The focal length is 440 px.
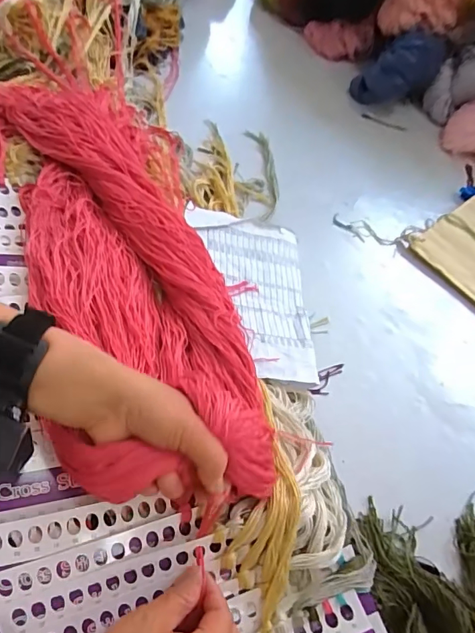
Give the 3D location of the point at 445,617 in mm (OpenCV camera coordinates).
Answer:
(159, 240, 347)

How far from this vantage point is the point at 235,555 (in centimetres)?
30.6

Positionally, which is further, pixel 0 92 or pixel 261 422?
pixel 0 92

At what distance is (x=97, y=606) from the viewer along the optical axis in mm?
263

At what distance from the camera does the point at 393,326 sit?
21.21 inches

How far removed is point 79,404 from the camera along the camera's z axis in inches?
9.88

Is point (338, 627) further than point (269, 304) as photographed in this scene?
No

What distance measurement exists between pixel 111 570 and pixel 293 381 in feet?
0.776

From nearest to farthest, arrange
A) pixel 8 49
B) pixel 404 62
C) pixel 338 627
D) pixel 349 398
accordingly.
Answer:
pixel 338 627, pixel 349 398, pixel 8 49, pixel 404 62

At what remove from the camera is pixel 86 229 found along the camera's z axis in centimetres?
39.4

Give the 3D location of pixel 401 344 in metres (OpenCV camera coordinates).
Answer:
(0.169, 0.041, 0.529)

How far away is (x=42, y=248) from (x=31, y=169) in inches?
5.20

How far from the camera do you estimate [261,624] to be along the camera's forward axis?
29.8cm

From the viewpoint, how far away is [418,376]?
1.670 feet

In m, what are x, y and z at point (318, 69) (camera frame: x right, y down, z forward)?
(0.107, -0.369, 0.812)

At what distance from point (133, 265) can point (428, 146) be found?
52.7cm

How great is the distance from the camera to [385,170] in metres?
0.695

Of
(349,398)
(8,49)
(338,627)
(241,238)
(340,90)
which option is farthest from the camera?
(340,90)

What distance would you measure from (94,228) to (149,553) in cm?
28.3

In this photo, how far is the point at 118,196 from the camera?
431 millimetres

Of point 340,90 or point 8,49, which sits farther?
point 340,90

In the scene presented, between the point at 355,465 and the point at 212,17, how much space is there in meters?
0.809

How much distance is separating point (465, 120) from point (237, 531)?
66.7 cm
